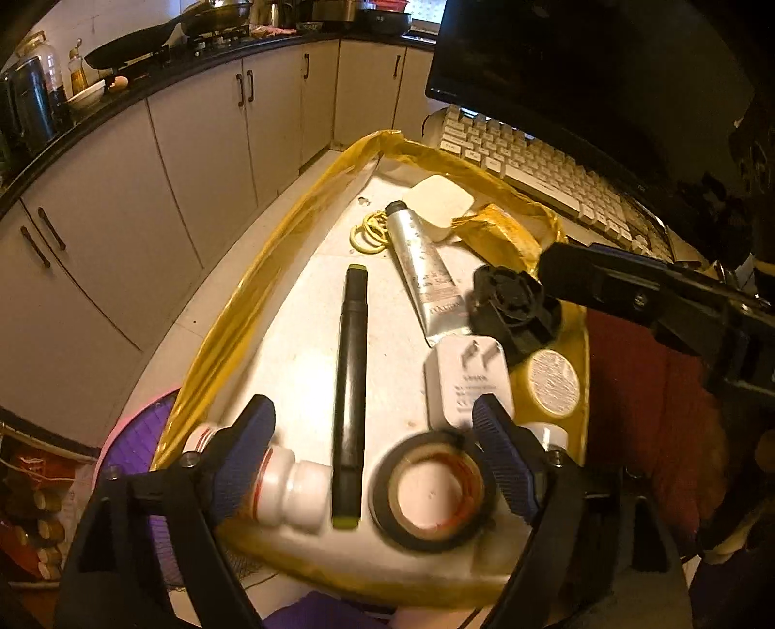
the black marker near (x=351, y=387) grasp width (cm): 1.5
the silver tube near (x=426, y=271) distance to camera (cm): 18.6
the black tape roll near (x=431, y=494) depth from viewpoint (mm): 129
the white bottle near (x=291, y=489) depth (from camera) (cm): 9.4
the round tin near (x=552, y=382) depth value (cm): 13.7
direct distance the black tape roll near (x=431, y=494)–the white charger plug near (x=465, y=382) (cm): 5.9
